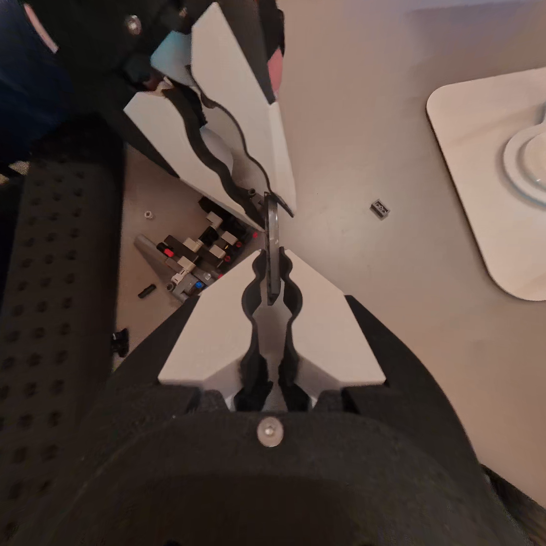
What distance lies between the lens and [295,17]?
0.293 m

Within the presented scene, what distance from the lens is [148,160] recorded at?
0.254m

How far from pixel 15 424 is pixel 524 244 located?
0.426 meters

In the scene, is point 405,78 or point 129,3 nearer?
point 129,3

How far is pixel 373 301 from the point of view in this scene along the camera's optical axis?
0.194 metres

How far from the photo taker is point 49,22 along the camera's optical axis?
0.100m

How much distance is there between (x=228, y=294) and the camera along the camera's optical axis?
0.094 meters

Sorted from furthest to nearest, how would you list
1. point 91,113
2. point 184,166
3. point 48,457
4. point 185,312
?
1. point 91,113
2. point 48,457
3. point 184,166
4. point 185,312

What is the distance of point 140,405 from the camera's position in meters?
0.057

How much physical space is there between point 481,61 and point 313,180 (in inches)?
9.06

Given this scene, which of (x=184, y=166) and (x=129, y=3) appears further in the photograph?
(x=184, y=166)

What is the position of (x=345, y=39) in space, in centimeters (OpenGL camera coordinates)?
(8.8, 28.0, -27.5)

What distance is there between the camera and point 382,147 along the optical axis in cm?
23.2

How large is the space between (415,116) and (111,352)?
1.219ft

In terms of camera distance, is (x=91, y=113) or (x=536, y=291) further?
(x=91, y=113)

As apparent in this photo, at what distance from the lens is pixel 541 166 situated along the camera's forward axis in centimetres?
19.9

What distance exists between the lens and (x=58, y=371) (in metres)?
0.179

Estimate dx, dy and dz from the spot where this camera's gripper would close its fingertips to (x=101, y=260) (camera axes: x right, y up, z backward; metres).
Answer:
(-0.157, -0.003, -0.057)

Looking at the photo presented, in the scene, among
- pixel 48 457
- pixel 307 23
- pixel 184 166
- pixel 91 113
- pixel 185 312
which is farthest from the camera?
pixel 307 23

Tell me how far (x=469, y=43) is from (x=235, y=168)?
29.9cm

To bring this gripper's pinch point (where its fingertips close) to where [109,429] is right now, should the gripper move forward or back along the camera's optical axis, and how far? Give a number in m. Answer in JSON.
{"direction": "back", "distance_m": 0.100}

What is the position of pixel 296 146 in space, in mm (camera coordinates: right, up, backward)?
(25, 134, -242)

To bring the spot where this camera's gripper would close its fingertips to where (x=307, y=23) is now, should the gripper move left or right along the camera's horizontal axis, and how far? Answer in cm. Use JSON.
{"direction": "right", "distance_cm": 4.3}

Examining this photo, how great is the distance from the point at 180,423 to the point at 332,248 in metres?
0.184

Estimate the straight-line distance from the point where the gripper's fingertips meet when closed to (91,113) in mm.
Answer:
271

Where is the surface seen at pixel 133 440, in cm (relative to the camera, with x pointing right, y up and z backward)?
(-2.9, -3.5, -4.8)

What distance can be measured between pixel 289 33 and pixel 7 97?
307 mm
